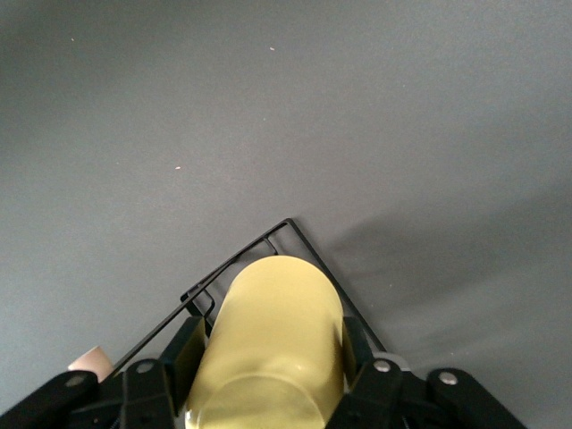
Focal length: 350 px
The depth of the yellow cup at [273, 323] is 139mm.
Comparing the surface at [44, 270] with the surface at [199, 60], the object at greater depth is the surface at [44, 270].
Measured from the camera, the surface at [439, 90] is 261mm away.
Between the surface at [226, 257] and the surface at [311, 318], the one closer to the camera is the surface at [311, 318].
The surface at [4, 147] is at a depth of 345mm.
